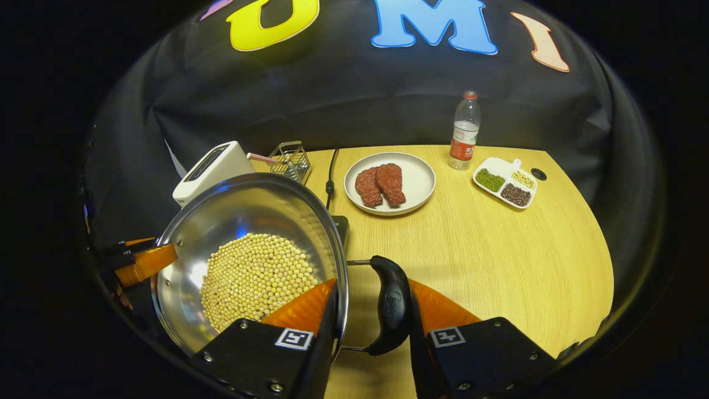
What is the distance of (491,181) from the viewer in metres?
0.380

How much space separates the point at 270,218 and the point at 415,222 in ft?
0.887

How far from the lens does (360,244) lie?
0.361 metres

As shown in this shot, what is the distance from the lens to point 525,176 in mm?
359

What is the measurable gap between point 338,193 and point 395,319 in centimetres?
39.3

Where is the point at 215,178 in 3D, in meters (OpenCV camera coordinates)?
(-0.303, -0.053, 0.343)

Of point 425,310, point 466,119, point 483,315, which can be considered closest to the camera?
point 425,310

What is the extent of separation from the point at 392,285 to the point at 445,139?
1.833 ft

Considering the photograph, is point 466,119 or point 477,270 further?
point 466,119

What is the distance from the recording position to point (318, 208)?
153 millimetres

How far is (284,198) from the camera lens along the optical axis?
7.51 inches

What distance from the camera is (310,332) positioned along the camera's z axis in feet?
0.210

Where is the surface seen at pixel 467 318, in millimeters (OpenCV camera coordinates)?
(55, 67, 67)

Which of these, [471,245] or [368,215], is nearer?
[471,245]

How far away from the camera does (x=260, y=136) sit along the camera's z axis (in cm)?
57.2

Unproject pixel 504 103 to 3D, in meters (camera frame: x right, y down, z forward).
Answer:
(0.426, -0.321, 0.373)

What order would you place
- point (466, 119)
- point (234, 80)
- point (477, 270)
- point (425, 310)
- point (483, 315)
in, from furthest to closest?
point (234, 80) > point (466, 119) > point (477, 270) > point (483, 315) > point (425, 310)

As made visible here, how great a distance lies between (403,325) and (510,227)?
0.356 m

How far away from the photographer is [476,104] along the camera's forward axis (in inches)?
12.64

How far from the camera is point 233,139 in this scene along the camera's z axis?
1.854 feet

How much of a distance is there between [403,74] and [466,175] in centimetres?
34.2

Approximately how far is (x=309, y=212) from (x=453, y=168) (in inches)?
16.74

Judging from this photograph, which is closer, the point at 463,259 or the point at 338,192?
the point at 463,259
